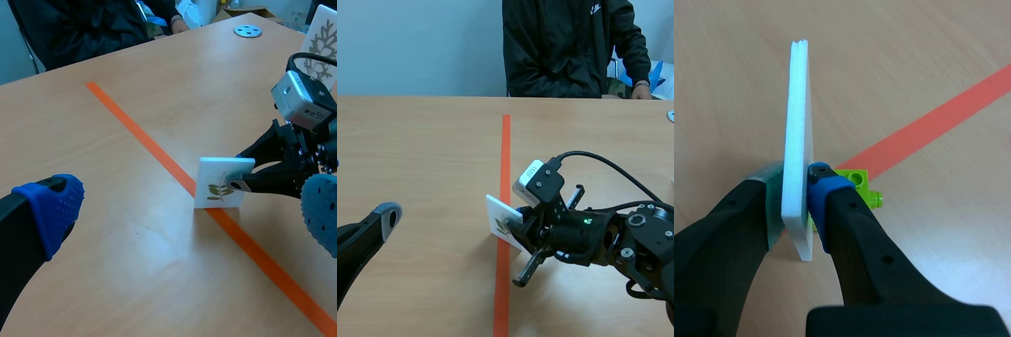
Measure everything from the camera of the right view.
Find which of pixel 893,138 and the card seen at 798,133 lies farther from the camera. Pixel 893,138.
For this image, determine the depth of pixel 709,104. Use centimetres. 19.8cm.
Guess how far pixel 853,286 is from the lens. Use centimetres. 7.3cm.
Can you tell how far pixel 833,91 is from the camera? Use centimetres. 21.5cm.
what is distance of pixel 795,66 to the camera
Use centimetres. 9.8cm.
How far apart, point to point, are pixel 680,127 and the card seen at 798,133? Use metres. 0.141m.
